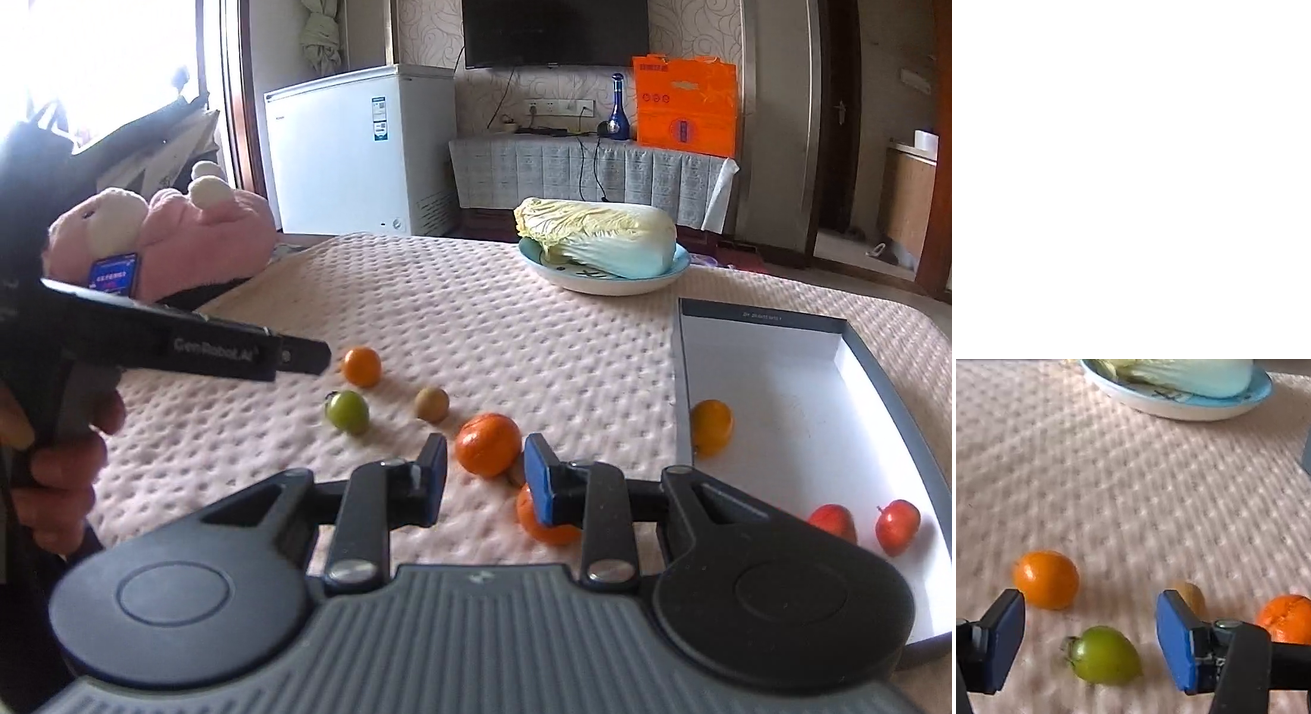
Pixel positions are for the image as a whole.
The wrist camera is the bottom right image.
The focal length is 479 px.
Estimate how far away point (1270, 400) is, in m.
0.51
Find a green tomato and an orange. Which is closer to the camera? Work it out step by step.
Green tomato: at (1104, 655), depth ≈ 20.5 cm
Orange: at (1047, 578), depth ≈ 24.0 cm
Depths: 20.5 < 24.0
Answer: green tomato
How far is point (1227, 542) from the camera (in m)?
0.31
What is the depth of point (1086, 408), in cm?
45.0
